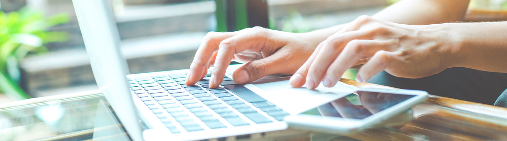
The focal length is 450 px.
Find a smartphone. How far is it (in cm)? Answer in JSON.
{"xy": [357, 110], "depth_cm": 41.4}
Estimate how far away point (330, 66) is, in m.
0.480
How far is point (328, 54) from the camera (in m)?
0.483
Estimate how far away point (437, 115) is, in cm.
45.3
